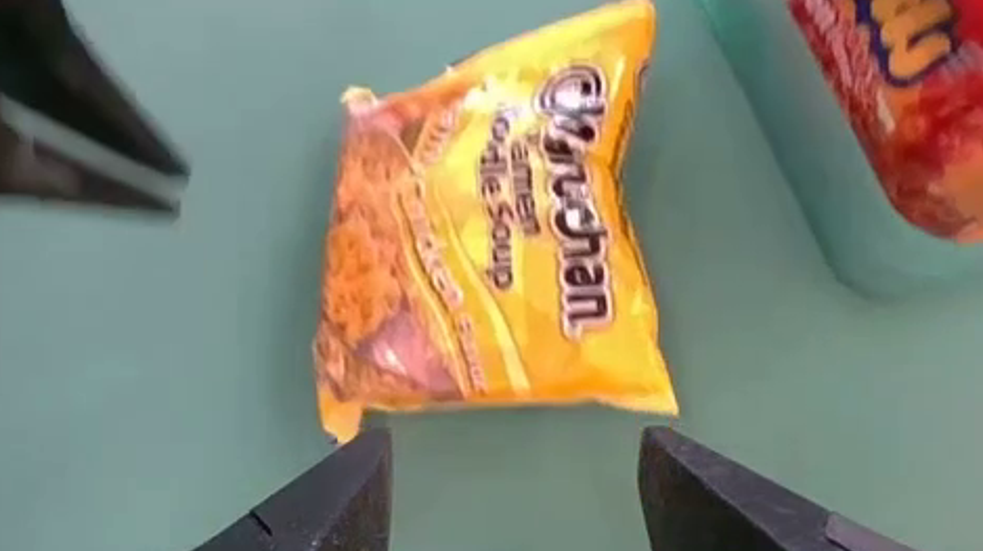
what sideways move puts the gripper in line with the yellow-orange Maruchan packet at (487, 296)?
It comes to 0.5 cm to the left.

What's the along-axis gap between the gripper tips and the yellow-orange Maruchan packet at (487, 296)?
Roughly 10.3 cm.

